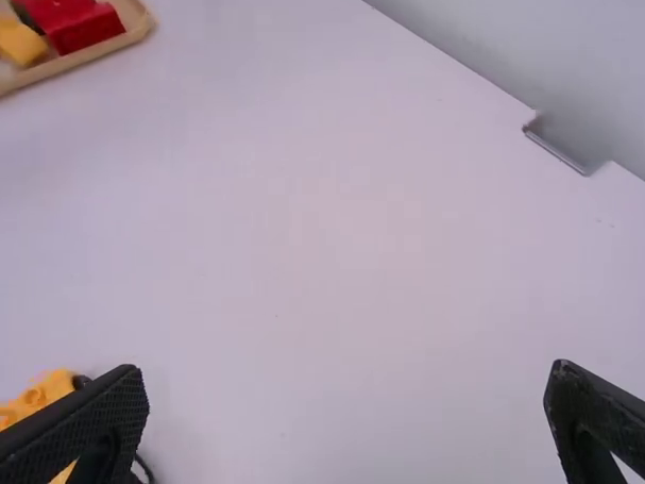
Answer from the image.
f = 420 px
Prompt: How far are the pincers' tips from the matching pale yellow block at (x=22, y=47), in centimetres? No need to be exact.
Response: 44 centimetres

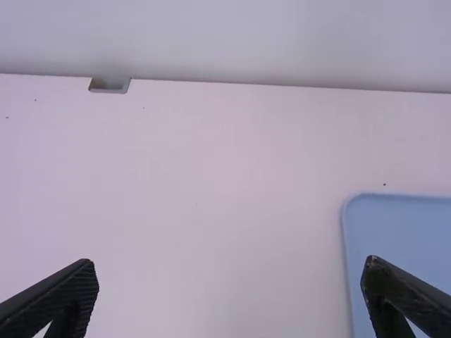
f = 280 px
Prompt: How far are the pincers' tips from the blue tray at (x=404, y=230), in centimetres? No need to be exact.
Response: 32 centimetres

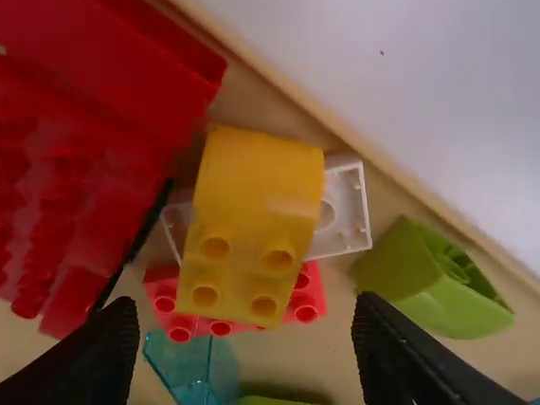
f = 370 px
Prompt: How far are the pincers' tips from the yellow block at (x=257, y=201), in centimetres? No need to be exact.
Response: 3 centimetres

